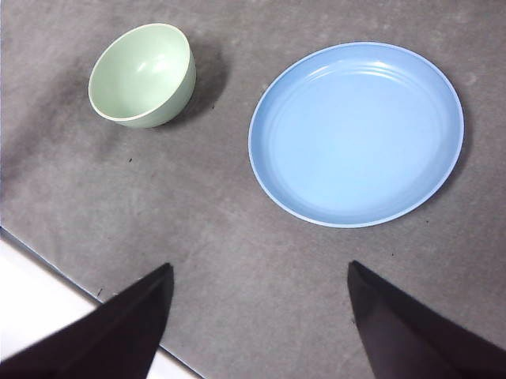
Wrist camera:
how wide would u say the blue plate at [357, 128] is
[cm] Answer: 20.0 cm wide.
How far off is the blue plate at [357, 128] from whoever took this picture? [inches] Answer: Around 14.4 in.
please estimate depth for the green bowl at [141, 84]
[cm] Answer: Roughly 47.6 cm.
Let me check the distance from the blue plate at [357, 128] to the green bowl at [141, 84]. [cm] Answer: I'd say 29.1 cm.
